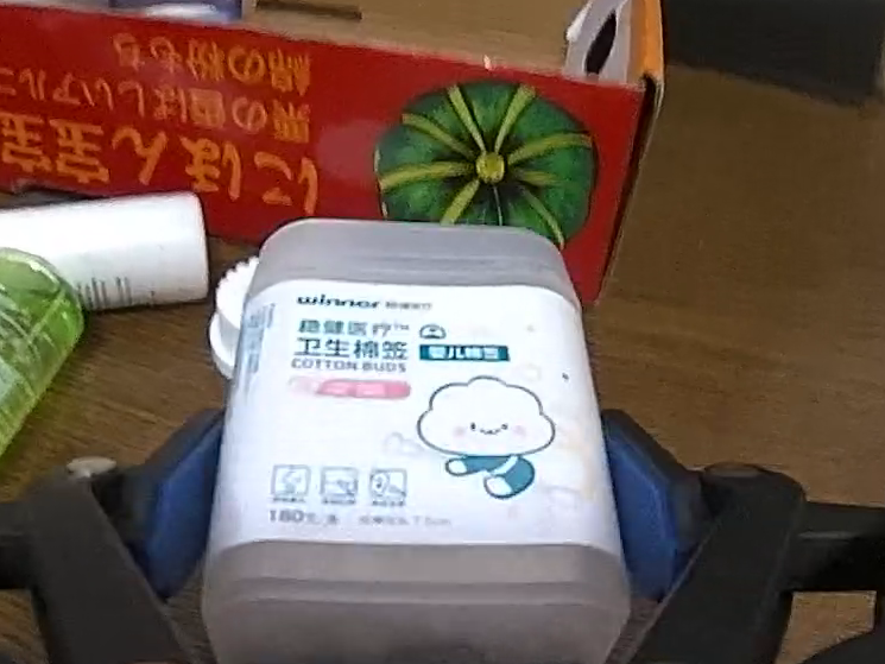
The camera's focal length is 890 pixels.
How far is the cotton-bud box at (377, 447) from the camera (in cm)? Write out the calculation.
Real span ~ 5.4 cm
Edges: (221, 447), (605, 447)
Apparent span = 605 - 221 = 384 px
Distance = focal length * real span / apparent span = 890 * 5.4 / 384 = 12.5 cm
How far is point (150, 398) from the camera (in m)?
0.200
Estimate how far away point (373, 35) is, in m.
0.433
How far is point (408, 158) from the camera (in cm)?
23.3
